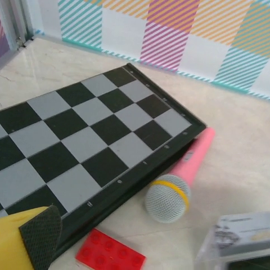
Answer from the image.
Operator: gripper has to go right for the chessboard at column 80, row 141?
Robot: No.
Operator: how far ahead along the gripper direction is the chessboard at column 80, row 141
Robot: 0.170 m.
